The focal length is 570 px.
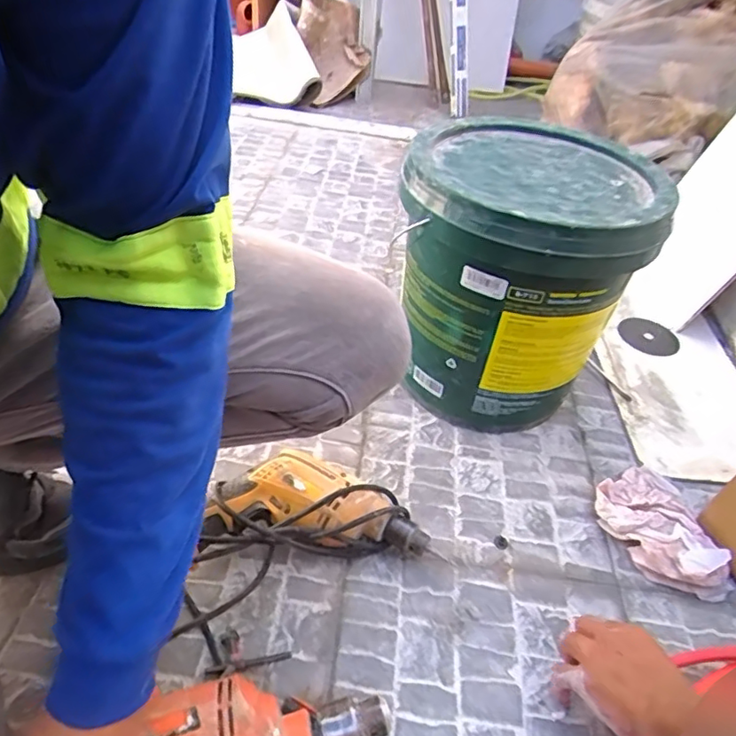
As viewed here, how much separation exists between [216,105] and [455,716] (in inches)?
20.70

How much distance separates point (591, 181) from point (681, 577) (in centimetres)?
45.5

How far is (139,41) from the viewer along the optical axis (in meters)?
0.208

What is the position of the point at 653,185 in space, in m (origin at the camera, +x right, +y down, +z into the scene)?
(0.319, -0.204, 0.633)

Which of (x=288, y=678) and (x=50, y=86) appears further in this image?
(x=288, y=678)

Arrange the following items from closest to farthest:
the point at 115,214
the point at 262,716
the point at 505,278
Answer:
the point at 115,214 < the point at 262,716 < the point at 505,278

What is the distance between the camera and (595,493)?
69.8 cm

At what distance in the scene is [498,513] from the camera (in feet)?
2.241

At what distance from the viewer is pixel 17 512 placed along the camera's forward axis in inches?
21.63

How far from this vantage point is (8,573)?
567mm

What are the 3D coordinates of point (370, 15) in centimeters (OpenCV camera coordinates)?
(0.6, -102.4, 164.6)

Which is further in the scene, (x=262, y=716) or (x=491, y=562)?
(x=491, y=562)

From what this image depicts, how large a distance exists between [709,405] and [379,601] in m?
0.611

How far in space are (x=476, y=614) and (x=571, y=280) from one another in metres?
0.358

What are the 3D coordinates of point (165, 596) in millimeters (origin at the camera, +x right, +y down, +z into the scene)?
(-113, 128, 317)

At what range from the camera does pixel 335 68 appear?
5.511 ft

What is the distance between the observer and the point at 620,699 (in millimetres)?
441

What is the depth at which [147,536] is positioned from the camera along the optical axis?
0.990 feet

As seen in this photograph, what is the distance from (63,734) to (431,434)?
543 millimetres

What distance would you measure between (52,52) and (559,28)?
6.832ft

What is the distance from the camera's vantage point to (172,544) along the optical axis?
0.315 metres

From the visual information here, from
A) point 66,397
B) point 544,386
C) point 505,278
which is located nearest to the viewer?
point 66,397

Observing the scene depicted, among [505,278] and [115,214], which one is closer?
[115,214]
